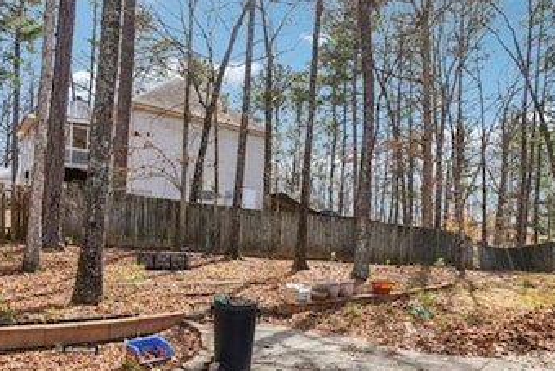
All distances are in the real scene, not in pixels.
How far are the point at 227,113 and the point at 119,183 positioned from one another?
833cm

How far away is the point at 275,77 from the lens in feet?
63.2

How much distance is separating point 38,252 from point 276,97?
12.8m

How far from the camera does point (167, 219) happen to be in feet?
43.1

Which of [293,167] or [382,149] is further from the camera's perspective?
[293,167]

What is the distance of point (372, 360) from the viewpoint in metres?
4.50

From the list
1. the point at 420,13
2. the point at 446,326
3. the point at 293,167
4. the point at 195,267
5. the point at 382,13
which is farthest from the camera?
the point at 293,167

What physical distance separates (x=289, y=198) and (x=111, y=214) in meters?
9.59

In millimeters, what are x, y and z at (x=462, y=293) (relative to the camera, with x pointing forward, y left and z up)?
(8331, -3266, -1911)

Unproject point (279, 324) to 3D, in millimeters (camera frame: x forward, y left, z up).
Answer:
(5742, -32, -1697)

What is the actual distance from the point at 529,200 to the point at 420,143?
13.9 m

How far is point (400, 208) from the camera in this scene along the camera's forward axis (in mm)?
28065

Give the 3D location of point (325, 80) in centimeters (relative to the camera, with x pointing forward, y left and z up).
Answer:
(2137, -207, 435)

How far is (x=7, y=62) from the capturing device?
17.3 m

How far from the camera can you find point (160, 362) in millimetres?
3876

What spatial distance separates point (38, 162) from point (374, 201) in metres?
25.1

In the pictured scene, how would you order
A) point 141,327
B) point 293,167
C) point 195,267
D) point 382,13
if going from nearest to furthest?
point 141,327, point 195,267, point 382,13, point 293,167

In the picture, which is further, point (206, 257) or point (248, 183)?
point (248, 183)

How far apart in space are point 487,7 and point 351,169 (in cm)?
1251

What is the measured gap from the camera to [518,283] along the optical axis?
10.5m

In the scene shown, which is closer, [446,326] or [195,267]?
[446,326]

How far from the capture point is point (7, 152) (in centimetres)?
2811

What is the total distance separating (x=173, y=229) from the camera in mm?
13191
